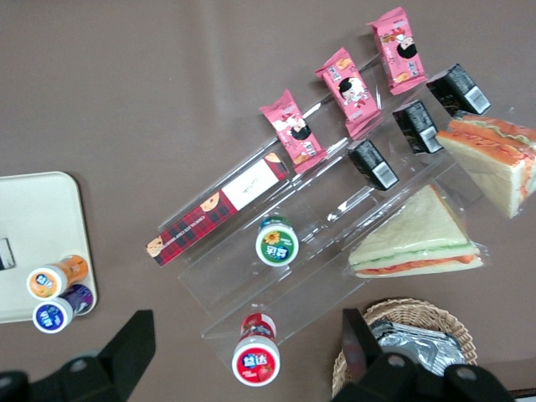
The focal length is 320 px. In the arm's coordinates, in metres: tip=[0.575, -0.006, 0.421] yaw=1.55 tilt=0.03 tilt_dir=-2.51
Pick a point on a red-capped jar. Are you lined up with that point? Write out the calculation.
Red-capped jar: at (255, 359)
Going straight down, the gripper lands at: (271, 205)
Gap right in the picture ~ -0.016 m
Gap up in the picture ~ -0.148 m
Picture right, in the arm's axes = (cos(yaw), sin(yaw)) = (cos(1.55), sin(1.55)) = (0.021, 1.000)
Picture up, in the arm's axes = (-sin(yaw), cos(yaw)) = (-1.000, 0.021)
Move = gap right * picture right + gap up * picture up = -0.016 * (0.021, 1.000) + (-0.148) * (-1.000, 0.021) = (0.148, -0.019) m
Goal = tip + move = (0.575, -0.006) + (0.148, -0.019) = (0.723, -0.025) m
Length of the move = sqrt(0.148**2 + (-0.019)**2) = 0.149 m
Lined up (within 0.02 m)? 0.149 >= 0.02, so no
